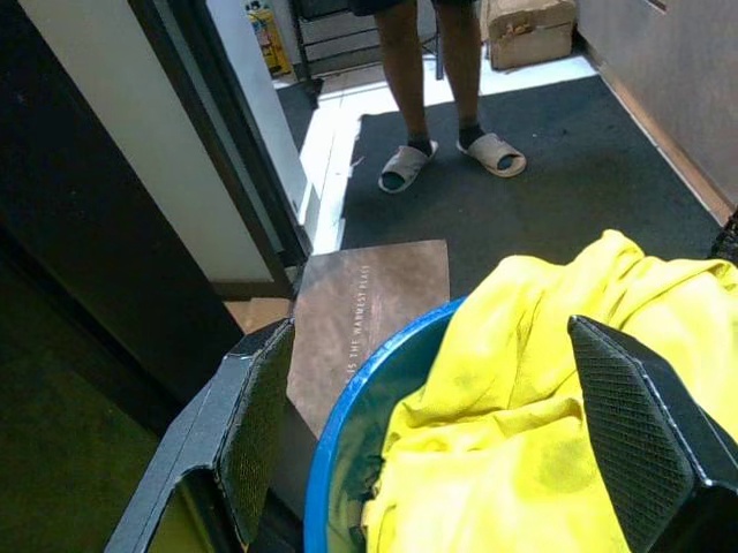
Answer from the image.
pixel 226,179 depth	93.9 cm
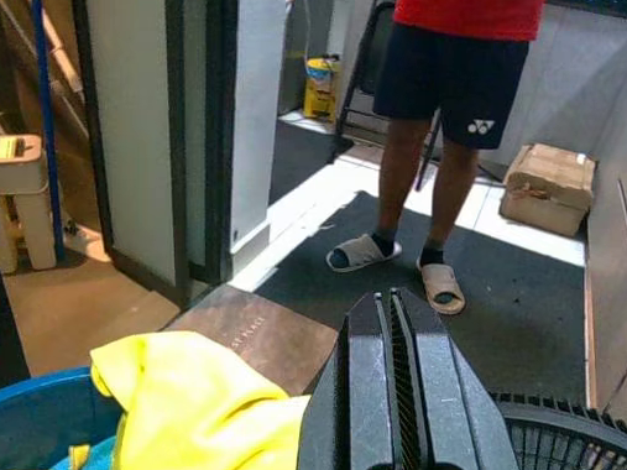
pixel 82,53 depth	109.8 cm
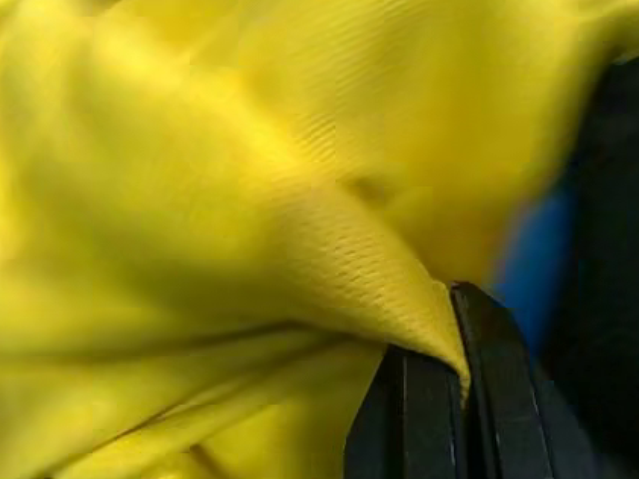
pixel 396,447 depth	7.3 cm
